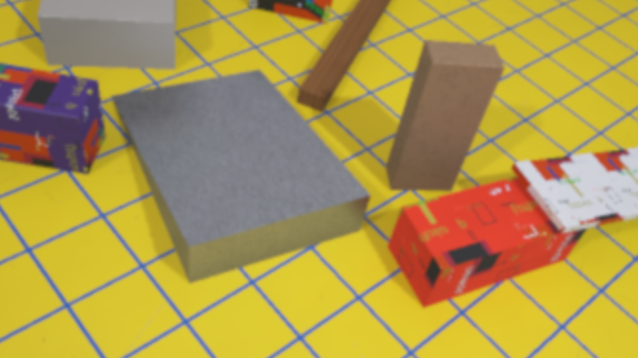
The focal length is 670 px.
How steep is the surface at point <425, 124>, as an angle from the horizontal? approx. 90 deg
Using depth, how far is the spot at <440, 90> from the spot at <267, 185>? approx. 3.9 inches
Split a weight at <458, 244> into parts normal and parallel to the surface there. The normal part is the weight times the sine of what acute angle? approx. 90 deg
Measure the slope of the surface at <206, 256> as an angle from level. approx. 90 deg
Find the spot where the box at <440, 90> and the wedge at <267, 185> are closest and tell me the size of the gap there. approx. 1.2 inches
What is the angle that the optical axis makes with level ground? approx. 47 deg
